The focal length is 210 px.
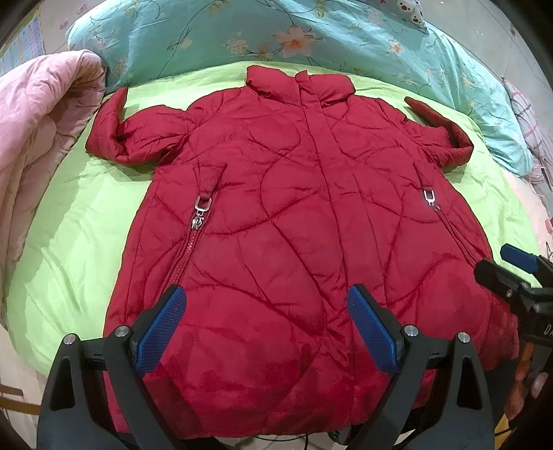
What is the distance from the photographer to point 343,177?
0.265 meters

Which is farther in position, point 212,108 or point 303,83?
point 303,83

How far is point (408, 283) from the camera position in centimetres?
18.1

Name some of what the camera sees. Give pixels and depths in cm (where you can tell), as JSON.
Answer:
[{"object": "pink quilted blanket", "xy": [38, 132]}, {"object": "teal floral duvet", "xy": [311, 38]}, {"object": "lime green sheet", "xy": [76, 242]}, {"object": "red quilted puffer jacket", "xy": [287, 215], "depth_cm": 22.9}]

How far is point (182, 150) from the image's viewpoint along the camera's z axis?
0.286m

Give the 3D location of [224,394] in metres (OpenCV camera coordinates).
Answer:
(-0.032, 0.130, 0.125)

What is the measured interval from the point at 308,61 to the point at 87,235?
0.644m

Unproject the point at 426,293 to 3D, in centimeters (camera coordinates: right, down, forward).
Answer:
(16.5, 6.9, 16.6)

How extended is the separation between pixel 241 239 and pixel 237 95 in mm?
331

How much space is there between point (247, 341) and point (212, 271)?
7.3 cm

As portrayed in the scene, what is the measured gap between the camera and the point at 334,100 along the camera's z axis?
1.273 ft

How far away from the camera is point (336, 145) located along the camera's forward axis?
1.047 feet

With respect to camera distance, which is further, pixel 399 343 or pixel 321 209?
pixel 321 209

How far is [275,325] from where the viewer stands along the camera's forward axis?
16.9 centimetres

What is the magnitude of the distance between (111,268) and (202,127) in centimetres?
24.8

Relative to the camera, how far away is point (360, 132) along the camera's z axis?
0.338 metres

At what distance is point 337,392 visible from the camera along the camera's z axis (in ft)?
0.451

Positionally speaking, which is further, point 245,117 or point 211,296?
point 245,117
